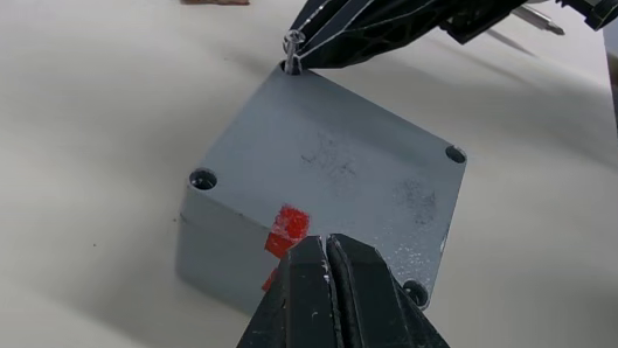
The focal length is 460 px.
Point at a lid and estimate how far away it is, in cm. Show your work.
Location: (338, 168)
Endpoints: (232, 123), (448, 230)
Apparent span = √((448 - 232)² + (230 - 123)²) = 241 px
Actual span ≈ 7.5 cm
Distance = focal length · actual span / apparent span = 460 · 7.5 / 241 = 14.3 cm
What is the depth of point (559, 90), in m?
0.343
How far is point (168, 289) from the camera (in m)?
0.163
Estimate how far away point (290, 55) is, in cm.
16.2
